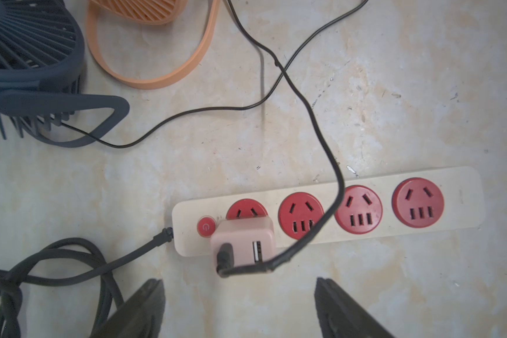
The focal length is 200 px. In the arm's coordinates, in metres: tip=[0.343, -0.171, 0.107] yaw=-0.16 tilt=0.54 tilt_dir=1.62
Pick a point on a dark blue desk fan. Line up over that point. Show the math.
Dark blue desk fan: at (15, 42)
Where the gripper would land: (237, 263)
Error right in the image ≈ -0.144 m
Error up in the image ≈ 0.133 m
Image right, in the arm's axes = (cos(yaw), sin(yaw)) = (cos(-0.16), sin(-0.16)) = (0.987, -0.159)
Image up, in the arm's axes = (-sin(yaw), cos(yaw)) = (0.159, 0.987)
Move = error right * image right + error up * image up = -0.144 * (0.987, -0.159) + 0.133 * (0.159, 0.987) = (-0.121, 0.154) m
Target = tip + move = (0.343, -0.171) + (-0.121, 0.154) = (0.222, -0.017) m
Distance to move = sqrt((-0.121)^2 + 0.154^2) = 0.196 m
Already lined up (within 0.02 m)? 0.196 >= 0.02, so no
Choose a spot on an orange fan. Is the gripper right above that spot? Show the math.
Orange fan: at (151, 6)
Where the gripper would land: (237, 263)
Error right in the image ≈ -0.076 m
Error up in the image ≈ 0.188 m
Image right, in the arm's axes = (cos(yaw), sin(yaw)) = (cos(-0.16), sin(-0.16)) = (0.987, -0.159)
Image up, in the arm's axes = (-sin(yaw), cos(yaw)) = (0.159, 0.987)
Move = error right * image right + error up * image up = -0.076 * (0.987, -0.159) + 0.188 * (0.159, 0.987) = (-0.045, 0.198) m
Target = tip + move = (0.343, -0.171) + (-0.045, 0.198) = (0.298, 0.027) m
Distance to move = sqrt((-0.045)^2 + 0.198^2) = 0.203 m
Lined up (within 0.02 m)? 0.203 >= 0.02, so no
